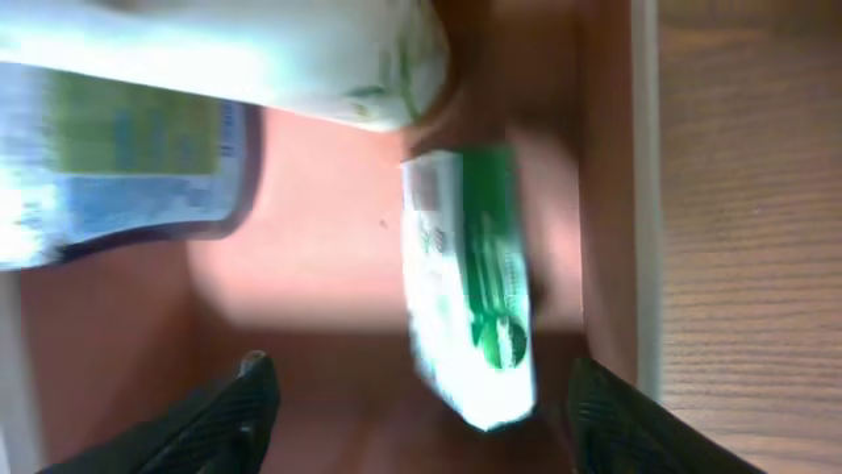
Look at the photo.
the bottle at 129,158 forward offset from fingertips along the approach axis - 5.6 cm
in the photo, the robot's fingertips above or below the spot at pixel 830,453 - above
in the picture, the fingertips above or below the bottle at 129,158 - below
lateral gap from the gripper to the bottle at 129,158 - 8.9 cm to the left
